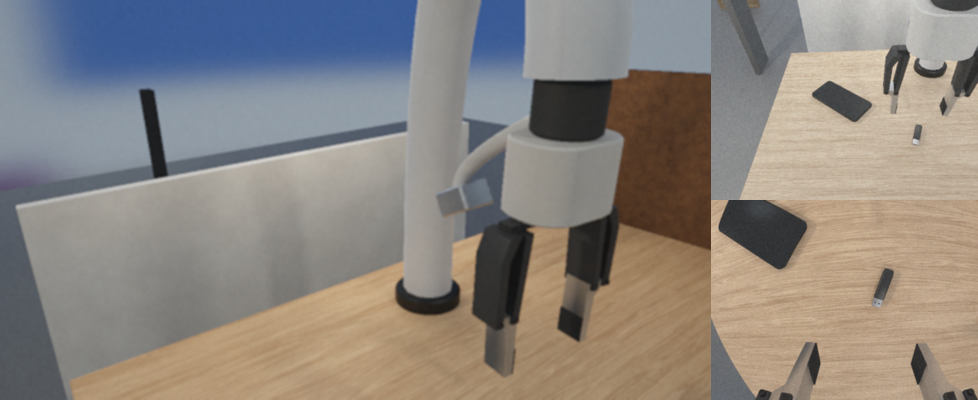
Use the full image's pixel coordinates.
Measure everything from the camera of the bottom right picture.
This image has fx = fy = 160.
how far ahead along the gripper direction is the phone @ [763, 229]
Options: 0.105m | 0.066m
0.105m
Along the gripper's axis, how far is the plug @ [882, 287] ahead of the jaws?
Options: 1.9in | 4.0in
4.0in
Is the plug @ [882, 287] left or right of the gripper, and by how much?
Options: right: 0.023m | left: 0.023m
right: 0.023m
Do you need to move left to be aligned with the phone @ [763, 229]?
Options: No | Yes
Yes
